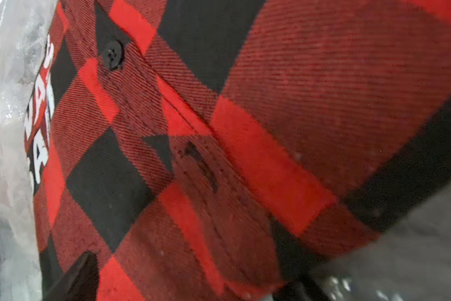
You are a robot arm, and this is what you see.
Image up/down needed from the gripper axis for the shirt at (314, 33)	up
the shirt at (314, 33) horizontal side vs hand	right
